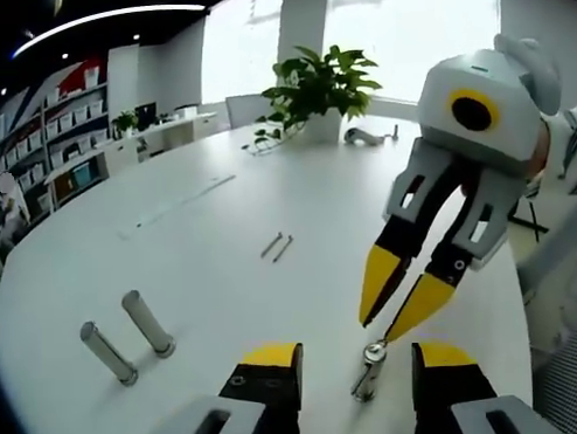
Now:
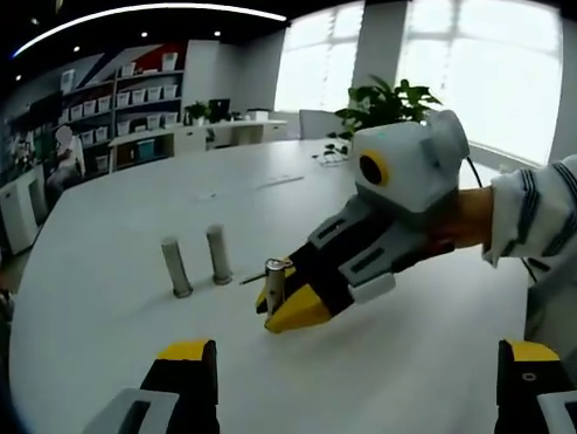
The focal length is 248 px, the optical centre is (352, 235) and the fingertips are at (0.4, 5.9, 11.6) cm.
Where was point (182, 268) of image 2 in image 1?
[113, 351]
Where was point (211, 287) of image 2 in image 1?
[156, 362]
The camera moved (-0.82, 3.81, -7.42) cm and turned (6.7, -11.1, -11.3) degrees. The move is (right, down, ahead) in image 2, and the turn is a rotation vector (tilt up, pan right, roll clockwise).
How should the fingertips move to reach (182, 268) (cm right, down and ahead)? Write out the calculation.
In image 1: (113, 351)
Lens distortion: too large to triangulate
Depth by eye ≈ 21.1 cm
Right of the camera ≈ -17.6 cm
Down from the camera ≈ 3.4 cm
Offset = (right, down, depth) - fingertips = (-17.6, 3.4, 21.1) - (0.4, 5.9, 11.6) = (-18.0, -2.5, 9.5) cm
Would closing now pinch that exact spot? no
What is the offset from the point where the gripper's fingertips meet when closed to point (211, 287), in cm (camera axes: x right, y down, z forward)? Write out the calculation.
In image 1: (156, 362)
Lens distortion: too large to triangulate
Depth by eye ≈ 24.1 cm
Right of the camera ≈ -15.8 cm
Down from the camera ≈ 5.8 cm
Offset = (right, down, depth) - fingertips = (-15.8, 5.8, 24.1) - (0.4, 5.9, 11.6) = (-16.2, -0.1, 12.5) cm
Would closing now pinch that exact spot? no
